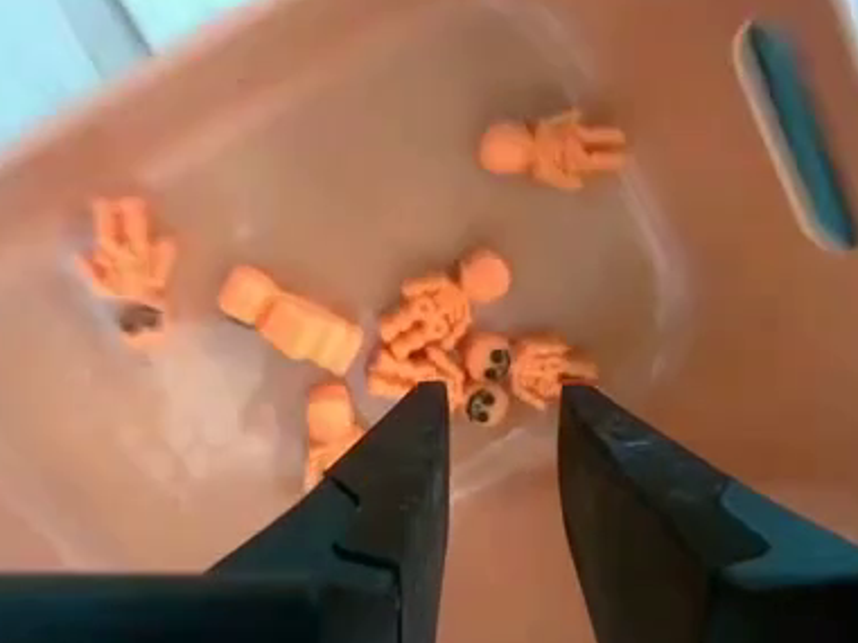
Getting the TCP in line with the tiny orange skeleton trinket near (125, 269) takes 8.3 cm to the left and 0.5 cm up.
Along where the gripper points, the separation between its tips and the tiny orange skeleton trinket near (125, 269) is 6.1 cm.
